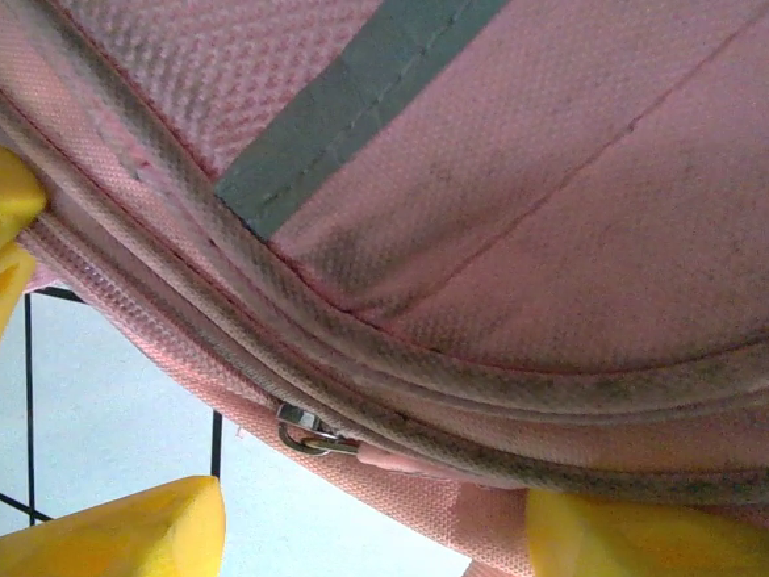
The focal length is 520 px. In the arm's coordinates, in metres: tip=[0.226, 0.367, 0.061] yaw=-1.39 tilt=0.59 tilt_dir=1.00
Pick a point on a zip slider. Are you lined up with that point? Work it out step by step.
Zip slider: pixel (322, 443)
Spot straight below the gripper: (380, 494)
Offset right in the image ~ -0.009 m
Offset up in the image ~ 0.010 m
Image right, in the arm's axes = (cos(yaw), sin(yaw)) = (cos(-1.39), sin(-1.39)) = (0.180, -0.984)
Image up, in the arm's axes = (-sin(yaw), cos(yaw)) = (0.984, 0.180)
Move = offset right * image right + offset up * image up = -0.009 * (0.180, -0.984) + 0.010 * (0.984, 0.180) = (0.008, 0.011) m
Goal = tip + move = (0.226, 0.367) + (0.008, 0.011) = (0.234, 0.378) m
Distance to move = sqrt(0.008**2 + 0.011**2) = 0.014 m
Lined up (within 0.02 m)? 0.014 < 0.02, so yes
